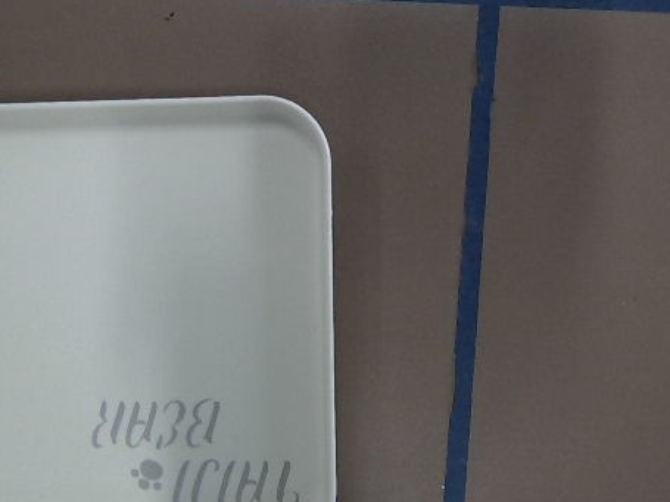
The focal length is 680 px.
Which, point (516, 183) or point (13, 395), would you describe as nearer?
point (516, 183)

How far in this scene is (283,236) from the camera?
33.7cm

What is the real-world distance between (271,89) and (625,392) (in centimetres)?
22.6

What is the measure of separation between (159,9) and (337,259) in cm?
15.6

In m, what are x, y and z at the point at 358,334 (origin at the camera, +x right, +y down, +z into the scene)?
(0.012, 0.041, 0.337)

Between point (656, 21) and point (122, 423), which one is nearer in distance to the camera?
point (656, 21)

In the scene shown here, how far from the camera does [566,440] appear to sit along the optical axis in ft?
1.083

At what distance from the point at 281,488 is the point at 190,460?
0.156ft

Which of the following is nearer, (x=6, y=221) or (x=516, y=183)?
(x=516, y=183)

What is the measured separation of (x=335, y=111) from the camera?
0.335 meters

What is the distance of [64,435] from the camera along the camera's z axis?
35.1 cm

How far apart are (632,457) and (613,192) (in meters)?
0.127

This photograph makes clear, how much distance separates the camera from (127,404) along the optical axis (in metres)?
0.348

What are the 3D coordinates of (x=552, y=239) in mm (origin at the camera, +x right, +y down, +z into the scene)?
(105, -6, 328)

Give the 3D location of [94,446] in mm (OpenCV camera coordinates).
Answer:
(-121, 98, 349)

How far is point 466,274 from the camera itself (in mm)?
332

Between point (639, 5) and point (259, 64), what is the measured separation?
187mm

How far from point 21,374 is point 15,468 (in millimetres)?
48

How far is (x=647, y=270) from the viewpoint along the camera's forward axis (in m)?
0.324

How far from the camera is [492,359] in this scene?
0.332 m

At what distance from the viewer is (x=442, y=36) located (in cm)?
32.9
